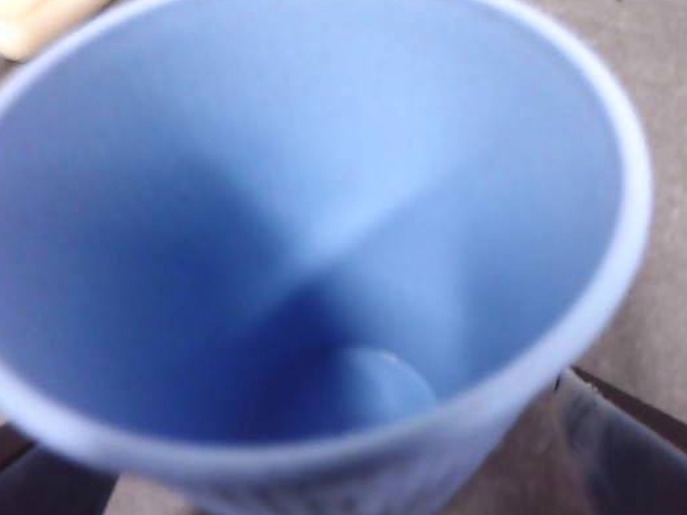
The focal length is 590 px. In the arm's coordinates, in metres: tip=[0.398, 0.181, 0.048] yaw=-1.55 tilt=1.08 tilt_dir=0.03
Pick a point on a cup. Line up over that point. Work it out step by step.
Cup: at (315, 210)
Where the gripper would land: (352, 419)
Offset right in the image ≈ -0.008 m
Offset up in the image ≈ 0.023 m
Image right, in the arm's axes = (cos(yaw), sin(yaw)) = (cos(-1.55), sin(-1.55)) = (0.021, -1.000)
Image up, in the arm's axes = (-sin(yaw), cos(yaw)) = (1.000, 0.021)
Move = offset right × image right + offset up × image up = -0.008 × (0.021, -1.000) + 0.023 × (1.000, 0.021) = (0.023, 0.008) m
Goal = tip + move = (0.398, 0.181) + (0.023, 0.008) = (0.421, 0.189) m
Length of the move = √(0.023² + 0.008²) = 0.024 m
Lined up before moving (within 0.02 m)? 0.024 ≥ 0.02, so no
